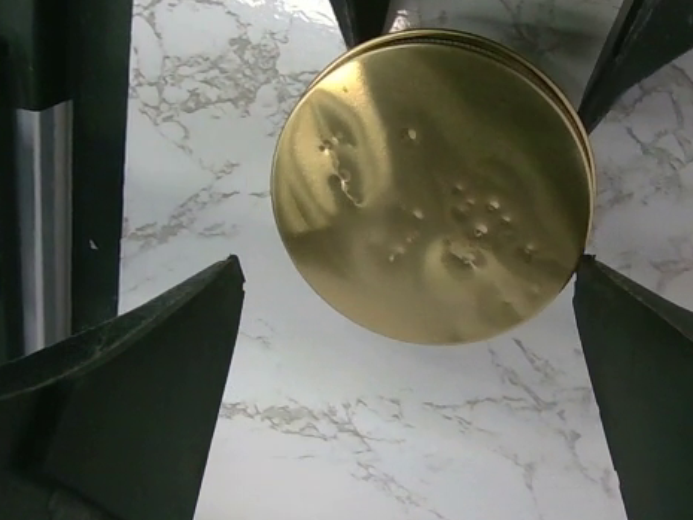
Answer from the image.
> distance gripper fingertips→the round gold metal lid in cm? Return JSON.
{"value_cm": 2.7}
